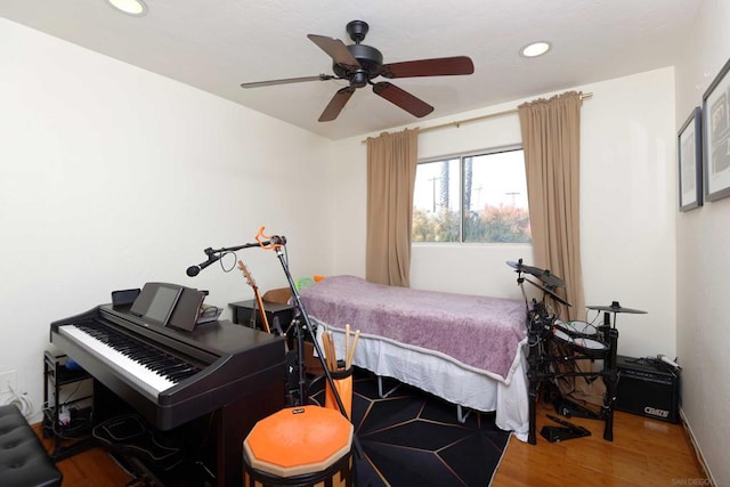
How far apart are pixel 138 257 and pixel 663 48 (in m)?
3.93

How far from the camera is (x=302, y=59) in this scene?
2.35m

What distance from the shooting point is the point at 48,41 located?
6.90 ft

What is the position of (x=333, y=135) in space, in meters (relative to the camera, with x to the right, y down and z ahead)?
(-0.39, -1.33, 4.11)

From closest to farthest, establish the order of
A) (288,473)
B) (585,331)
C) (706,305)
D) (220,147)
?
(288,473), (706,305), (585,331), (220,147)

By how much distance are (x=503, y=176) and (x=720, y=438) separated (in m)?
2.29

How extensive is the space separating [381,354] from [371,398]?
1.13ft

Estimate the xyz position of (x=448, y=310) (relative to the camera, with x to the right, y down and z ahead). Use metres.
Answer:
(0.61, 0.49, 2.42)

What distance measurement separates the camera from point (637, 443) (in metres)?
1.97

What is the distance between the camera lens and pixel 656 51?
222 centimetres

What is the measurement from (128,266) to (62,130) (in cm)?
98

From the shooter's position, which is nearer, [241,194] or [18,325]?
[18,325]

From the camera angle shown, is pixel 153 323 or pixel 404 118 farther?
pixel 404 118

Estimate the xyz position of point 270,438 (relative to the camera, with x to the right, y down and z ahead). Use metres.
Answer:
(-0.33, 0.68, 1.17)

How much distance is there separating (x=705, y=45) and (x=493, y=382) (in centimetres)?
219

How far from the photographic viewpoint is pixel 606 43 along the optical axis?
2.14 m

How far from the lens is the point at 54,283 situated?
2146 mm

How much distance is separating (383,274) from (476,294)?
1.00 m

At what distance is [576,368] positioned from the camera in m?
2.54

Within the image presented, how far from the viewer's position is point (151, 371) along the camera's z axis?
1.36 meters

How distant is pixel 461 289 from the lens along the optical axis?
3.33 m

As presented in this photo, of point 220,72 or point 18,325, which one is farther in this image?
point 220,72

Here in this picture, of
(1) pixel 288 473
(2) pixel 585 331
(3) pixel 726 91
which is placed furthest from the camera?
(2) pixel 585 331
